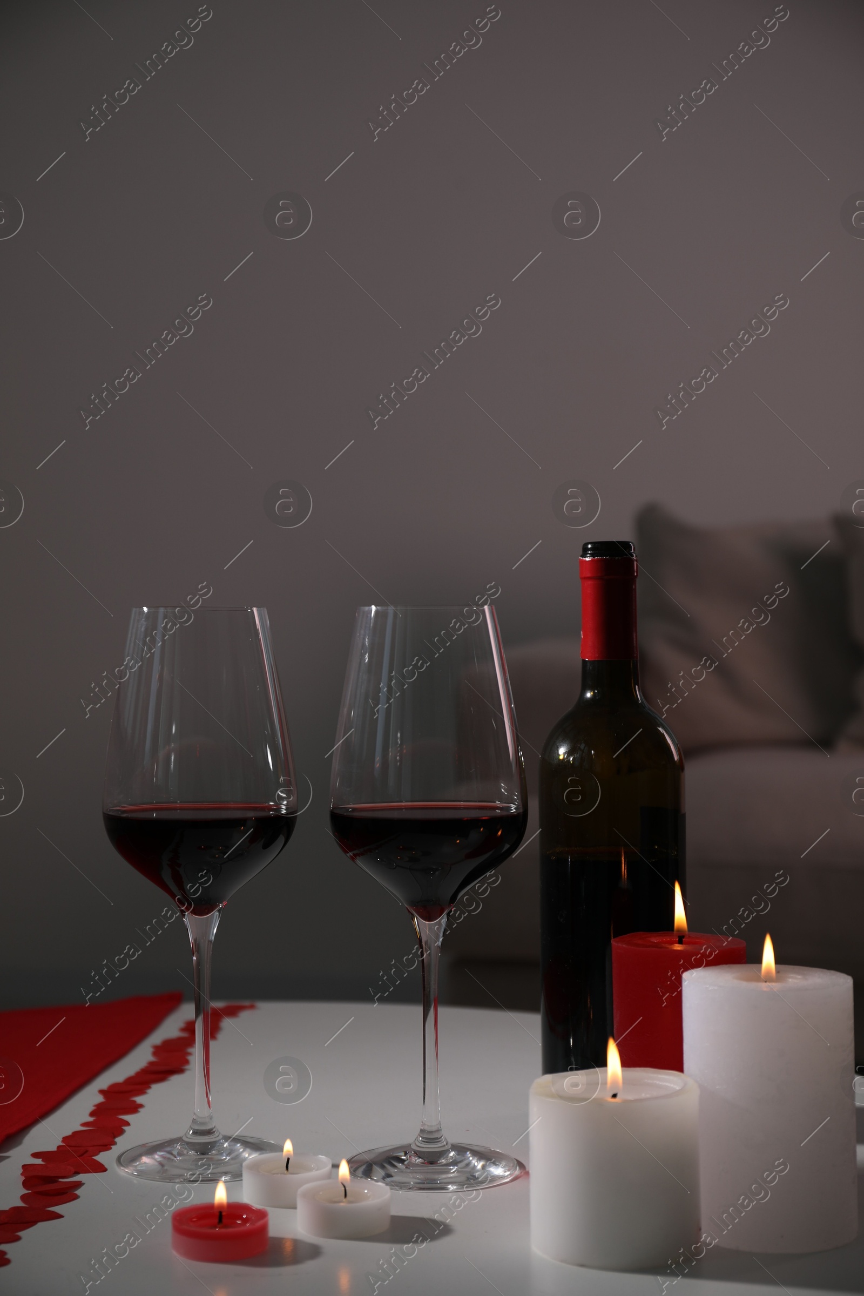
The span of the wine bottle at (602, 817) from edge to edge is 2.7 inches.
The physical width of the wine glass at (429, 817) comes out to 3.4 inches.
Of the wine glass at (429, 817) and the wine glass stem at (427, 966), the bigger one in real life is the wine glass.
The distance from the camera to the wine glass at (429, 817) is 33.3 inches.
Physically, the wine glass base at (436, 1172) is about 3.1 inches in length.
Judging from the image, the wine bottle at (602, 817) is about 10.3 inches long.
